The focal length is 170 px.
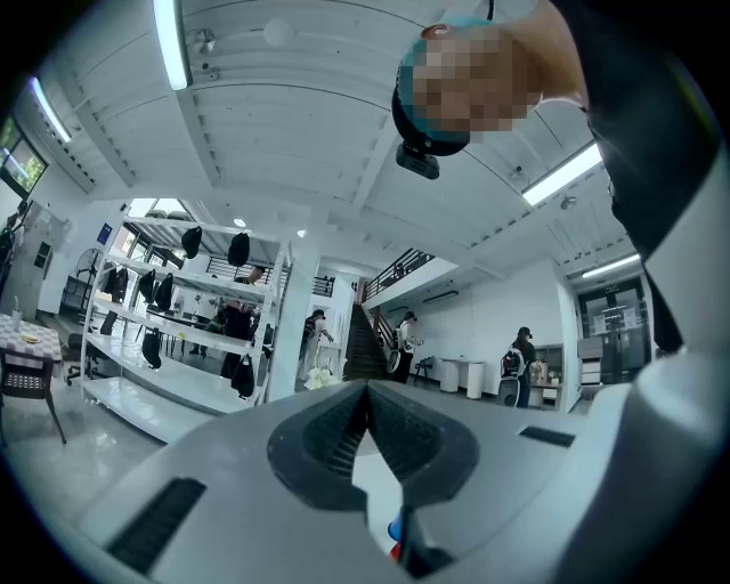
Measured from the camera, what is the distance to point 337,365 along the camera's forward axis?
3.570m

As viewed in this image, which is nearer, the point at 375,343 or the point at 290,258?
the point at 290,258

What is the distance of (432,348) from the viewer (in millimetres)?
4410

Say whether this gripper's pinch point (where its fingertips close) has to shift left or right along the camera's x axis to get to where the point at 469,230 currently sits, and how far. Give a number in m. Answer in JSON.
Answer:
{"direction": "right", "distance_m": 1.554}

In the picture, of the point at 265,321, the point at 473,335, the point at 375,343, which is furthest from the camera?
the point at 375,343

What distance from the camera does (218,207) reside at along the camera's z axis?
424.9cm

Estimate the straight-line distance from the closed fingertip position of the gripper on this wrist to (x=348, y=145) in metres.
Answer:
1.945

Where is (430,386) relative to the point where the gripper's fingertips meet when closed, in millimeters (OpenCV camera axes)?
(1628, 2151, 3647)

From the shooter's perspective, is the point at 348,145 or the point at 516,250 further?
the point at 516,250

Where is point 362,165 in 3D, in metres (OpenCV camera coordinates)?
(-0.013, -1.360, 1.549)

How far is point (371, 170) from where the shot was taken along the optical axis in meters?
1.481

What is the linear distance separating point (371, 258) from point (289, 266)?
4.482 meters

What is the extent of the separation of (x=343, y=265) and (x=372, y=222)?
14.984 ft

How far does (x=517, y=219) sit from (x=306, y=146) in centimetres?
270.6

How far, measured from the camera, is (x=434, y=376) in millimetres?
4082

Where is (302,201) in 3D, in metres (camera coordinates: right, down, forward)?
(-0.730, -1.143, 1.863)

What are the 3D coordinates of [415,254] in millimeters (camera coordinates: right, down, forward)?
(1370, -1072, 4333)

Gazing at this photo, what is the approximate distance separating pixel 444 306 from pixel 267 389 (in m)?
4.352

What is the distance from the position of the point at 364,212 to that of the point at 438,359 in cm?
389.8

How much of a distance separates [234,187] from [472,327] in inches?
194.65

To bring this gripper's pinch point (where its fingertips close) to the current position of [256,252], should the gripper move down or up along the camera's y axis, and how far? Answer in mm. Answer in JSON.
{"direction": "up", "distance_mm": 465}

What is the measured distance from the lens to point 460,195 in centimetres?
167.9

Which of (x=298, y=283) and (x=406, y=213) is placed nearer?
(x=298, y=283)

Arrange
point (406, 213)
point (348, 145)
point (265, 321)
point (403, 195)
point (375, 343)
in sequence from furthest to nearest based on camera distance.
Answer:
point (375, 343), point (406, 213), point (403, 195), point (348, 145), point (265, 321)

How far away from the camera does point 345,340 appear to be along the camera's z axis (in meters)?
3.624

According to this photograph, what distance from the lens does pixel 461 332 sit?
372.3 cm

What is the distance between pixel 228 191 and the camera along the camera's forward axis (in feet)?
5.334
